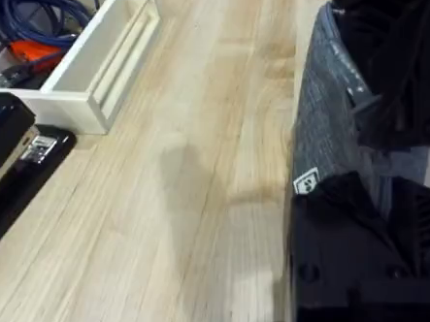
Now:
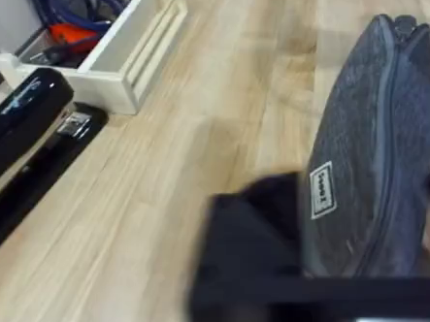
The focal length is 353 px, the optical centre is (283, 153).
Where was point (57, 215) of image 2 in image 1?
[22, 251]
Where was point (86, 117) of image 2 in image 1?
[53, 141]
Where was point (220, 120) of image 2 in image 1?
[196, 136]
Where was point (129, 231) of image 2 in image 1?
[100, 264]
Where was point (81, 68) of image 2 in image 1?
[43, 89]
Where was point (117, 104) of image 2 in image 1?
[86, 124]
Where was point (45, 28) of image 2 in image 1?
[4, 47]
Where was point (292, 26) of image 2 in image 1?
[270, 29]
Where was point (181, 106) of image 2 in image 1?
[155, 122]
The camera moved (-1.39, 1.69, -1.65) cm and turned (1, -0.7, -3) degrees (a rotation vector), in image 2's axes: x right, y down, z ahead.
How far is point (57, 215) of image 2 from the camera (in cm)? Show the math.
Same point in image 1: (22, 251)
Lens distortion: small
Corrected for the turn = (22, 251) rotated by (-1, 0.7, 3) degrees = (23, 243)
Shift in x = 23 - 57 = -34 px
Pixels from centre = 23 - 283 = -260 px
Depth = (focal length * move right - pixels from centre * move ahead) / shift = (353 * (-1.39) - (-260) * (-1.65)) / (-34) = (-490.67 - 429) / (-34) = -919.67 / (-34) = 27.0 cm
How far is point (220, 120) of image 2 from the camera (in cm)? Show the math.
Same point in image 1: (196, 136)
Lens distortion: small
Corrected for the turn = (196, 136) rotated by (-1, 0.7, 3) degrees = (201, 138)
Shift in x = 201 - 220 = -19 px
Pixels from centre = 201 - 283 = -82 px
Depth = (focal length * move right - pixels from centre * move ahead) / shift = (353 * (-1.39) - (-82) * (-1.65)) / (-19) = (-490.67 - 135.3) / (-19) = -625.97 / (-19) = 32.9 cm
